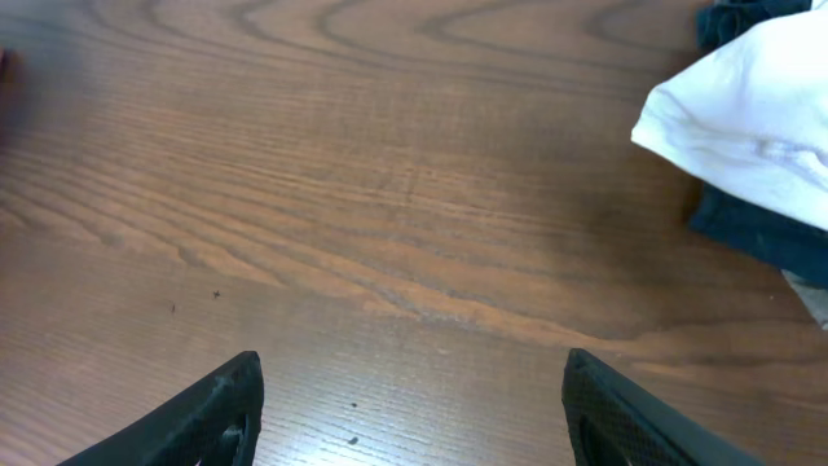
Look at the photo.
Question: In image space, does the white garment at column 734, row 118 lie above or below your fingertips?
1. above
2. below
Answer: 1. above

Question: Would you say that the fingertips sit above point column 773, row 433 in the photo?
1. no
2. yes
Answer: 2. yes

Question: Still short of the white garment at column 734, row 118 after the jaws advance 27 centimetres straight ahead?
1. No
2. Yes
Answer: 1. No

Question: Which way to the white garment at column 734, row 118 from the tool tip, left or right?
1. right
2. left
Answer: 1. right

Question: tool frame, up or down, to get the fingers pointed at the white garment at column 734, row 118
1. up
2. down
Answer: 1. up

